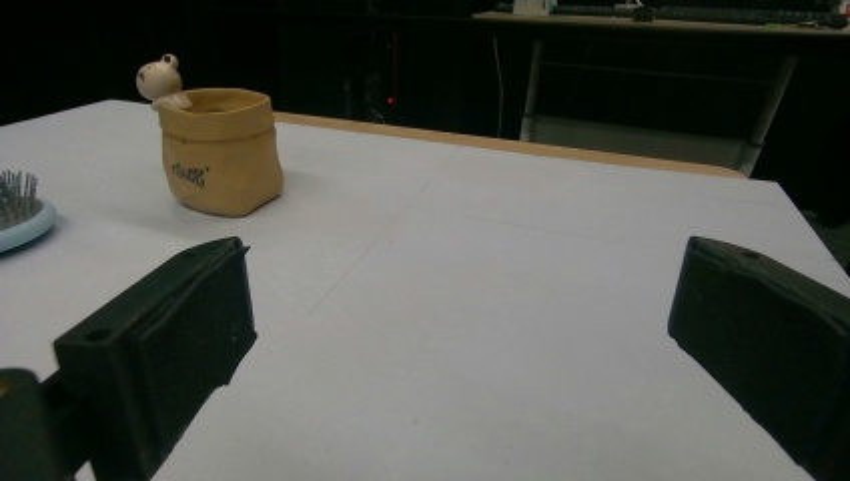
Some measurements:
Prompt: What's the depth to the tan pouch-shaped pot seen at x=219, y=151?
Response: 28.9 cm

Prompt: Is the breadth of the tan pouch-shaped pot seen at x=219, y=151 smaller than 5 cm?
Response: No

